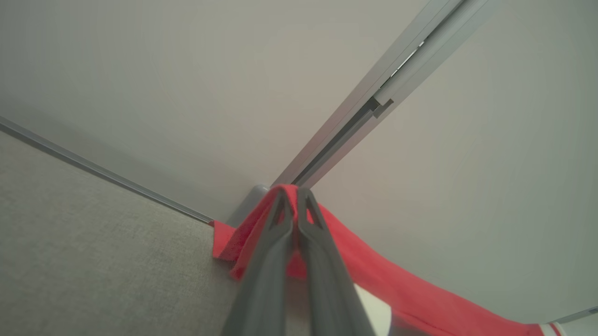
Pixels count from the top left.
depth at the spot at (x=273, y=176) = 0.433 m
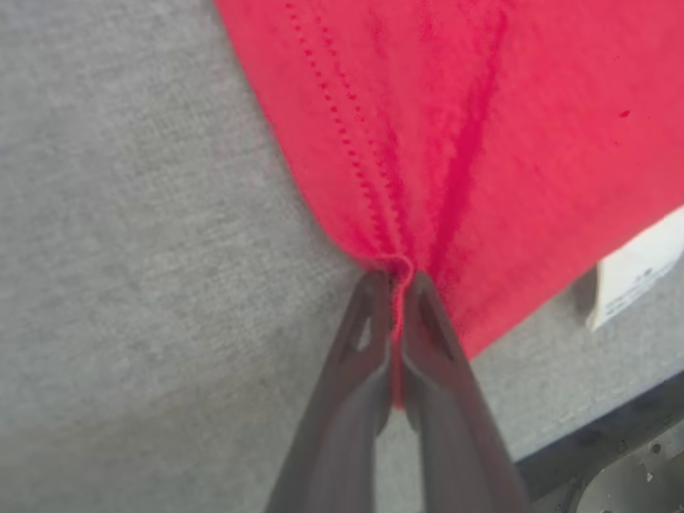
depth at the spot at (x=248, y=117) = 0.093 m
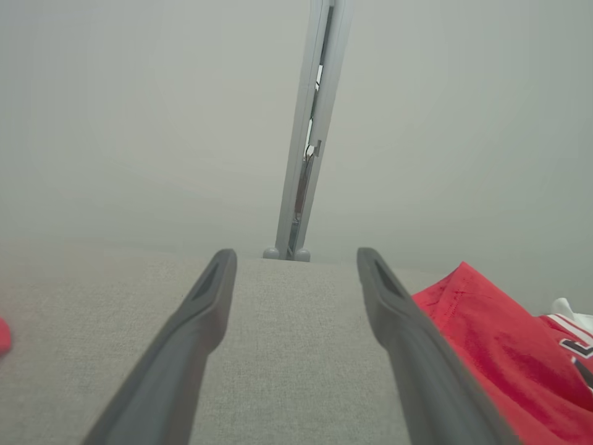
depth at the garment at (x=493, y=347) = 0.260 m
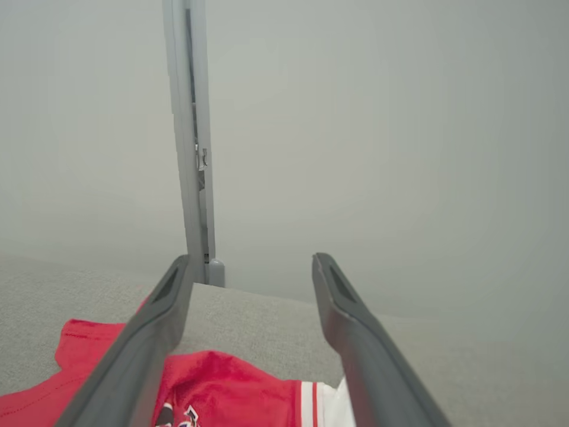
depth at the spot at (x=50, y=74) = 0.574 m
